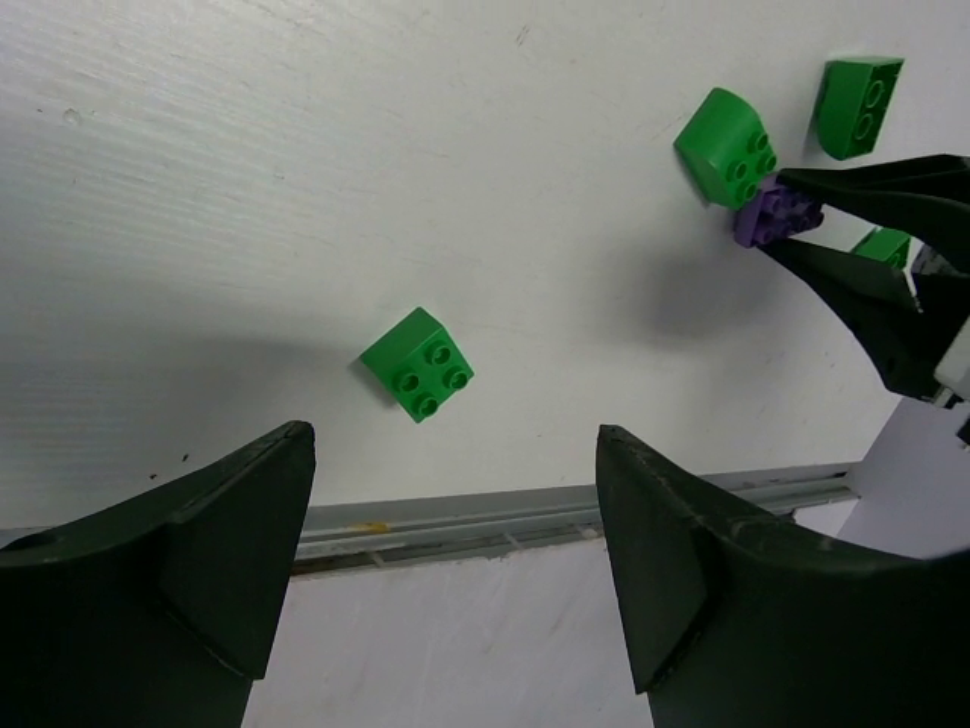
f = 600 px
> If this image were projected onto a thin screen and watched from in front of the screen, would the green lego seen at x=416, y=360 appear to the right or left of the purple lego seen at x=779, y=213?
Left
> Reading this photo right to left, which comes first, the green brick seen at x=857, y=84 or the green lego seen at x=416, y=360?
The green brick
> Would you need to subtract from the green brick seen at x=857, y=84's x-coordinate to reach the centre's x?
Yes
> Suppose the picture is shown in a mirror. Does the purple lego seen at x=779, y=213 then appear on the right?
No
